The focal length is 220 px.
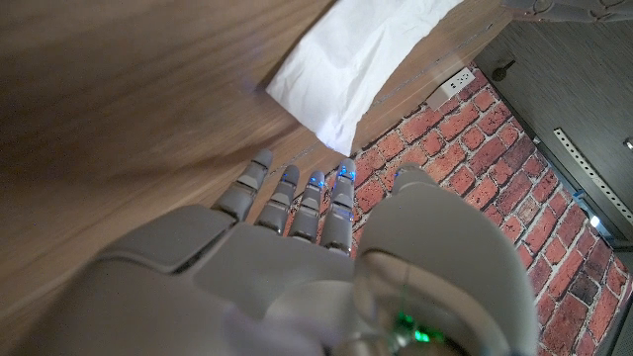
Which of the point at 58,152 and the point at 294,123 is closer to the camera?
the point at 58,152

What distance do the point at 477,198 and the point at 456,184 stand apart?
0.251 ft

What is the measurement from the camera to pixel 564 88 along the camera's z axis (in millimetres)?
1410

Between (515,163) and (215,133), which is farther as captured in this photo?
(515,163)

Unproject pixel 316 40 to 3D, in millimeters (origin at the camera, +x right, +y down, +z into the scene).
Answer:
(-2, -76, 124)

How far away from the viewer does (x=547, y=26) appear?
132.9 cm

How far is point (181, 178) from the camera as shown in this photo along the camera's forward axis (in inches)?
6.00

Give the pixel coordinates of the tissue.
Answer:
(357, 59)

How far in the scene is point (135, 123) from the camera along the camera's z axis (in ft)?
0.32

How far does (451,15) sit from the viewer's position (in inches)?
9.63

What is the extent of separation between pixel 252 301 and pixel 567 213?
1104mm

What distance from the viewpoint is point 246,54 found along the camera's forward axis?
0.11 meters

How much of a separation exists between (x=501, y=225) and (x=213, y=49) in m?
0.85

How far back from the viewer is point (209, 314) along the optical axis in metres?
0.05

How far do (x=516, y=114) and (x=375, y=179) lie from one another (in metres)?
1.81

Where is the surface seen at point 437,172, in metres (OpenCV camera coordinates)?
(0.354, -0.037, 0.664)

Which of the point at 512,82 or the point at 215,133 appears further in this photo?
the point at 512,82

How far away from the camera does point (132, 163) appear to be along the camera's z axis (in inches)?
4.45
